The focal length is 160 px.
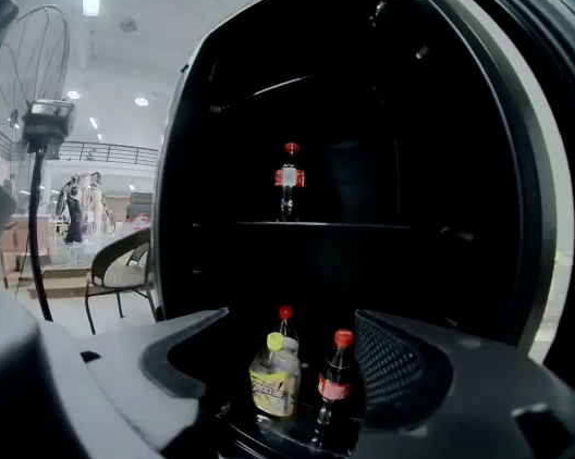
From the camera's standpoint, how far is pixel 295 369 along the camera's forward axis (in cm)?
27.0

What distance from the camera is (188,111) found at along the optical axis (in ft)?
0.69

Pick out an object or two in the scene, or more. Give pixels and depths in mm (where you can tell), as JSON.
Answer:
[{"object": "clear red-capped bottle", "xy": [285, 317]}, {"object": "dark curved-back chair", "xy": [121, 271]}, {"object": "yellow label", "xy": [272, 379], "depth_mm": 244}, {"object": "black pedestal fan", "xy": [38, 124]}]

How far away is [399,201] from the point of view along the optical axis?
1.209ft

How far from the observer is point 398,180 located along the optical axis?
14.38 inches

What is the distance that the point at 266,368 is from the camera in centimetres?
26.0

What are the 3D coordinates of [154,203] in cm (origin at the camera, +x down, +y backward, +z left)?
(-3.7, -19.0, 18.6)

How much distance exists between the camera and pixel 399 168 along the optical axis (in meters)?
0.36

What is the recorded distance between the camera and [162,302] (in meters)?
0.19

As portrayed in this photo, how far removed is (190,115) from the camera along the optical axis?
0.22 m
